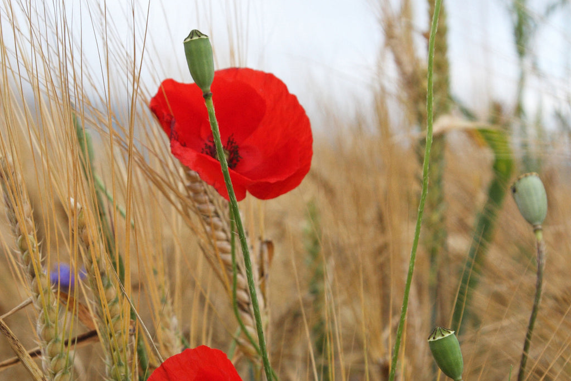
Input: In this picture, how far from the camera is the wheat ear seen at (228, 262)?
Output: Approximately 27.7 cm
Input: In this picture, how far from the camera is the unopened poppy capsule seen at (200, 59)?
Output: Approximately 19.9 cm
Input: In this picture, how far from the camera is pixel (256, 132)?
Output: Approximately 26.4 cm
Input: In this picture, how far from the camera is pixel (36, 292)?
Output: Approximately 23.6 cm
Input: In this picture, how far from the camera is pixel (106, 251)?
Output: Approximately 23.9 cm
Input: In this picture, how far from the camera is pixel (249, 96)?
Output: Approximately 25.6 cm
